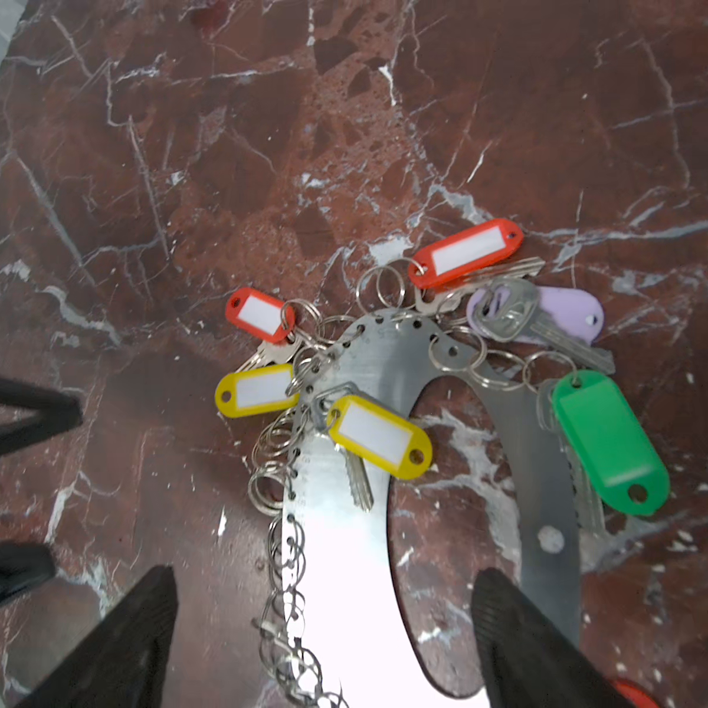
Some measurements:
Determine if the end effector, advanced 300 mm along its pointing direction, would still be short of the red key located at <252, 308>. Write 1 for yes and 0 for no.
0
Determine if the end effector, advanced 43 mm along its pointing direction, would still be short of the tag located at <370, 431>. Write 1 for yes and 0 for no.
1
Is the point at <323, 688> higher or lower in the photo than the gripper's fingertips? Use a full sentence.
In the photo, the point at <323, 688> appears lower than the gripper's fingertips.
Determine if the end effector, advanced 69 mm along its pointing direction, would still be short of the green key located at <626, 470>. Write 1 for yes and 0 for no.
0
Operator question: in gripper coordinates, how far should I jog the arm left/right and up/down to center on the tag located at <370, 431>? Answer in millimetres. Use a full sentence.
The sideways and vertical offset from the gripper's axis to the tag located at <370, 431> is 25 mm right and 20 mm down.
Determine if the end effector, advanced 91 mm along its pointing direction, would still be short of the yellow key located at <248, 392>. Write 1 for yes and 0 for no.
1
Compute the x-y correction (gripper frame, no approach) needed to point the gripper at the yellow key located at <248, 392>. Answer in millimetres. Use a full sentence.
In the end effector's frame, pointing the fingers straight at the yellow key located at <248, 392> calls for a shift of 34 mm left and 21 mm down.
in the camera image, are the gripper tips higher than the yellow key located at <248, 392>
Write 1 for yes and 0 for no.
0.
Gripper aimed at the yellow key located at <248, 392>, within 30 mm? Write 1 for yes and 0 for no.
0
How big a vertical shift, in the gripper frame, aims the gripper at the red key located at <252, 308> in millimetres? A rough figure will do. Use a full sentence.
Relative to where the jaws point in the wrist view, the red key located at <252, 308> is 10 mm up.
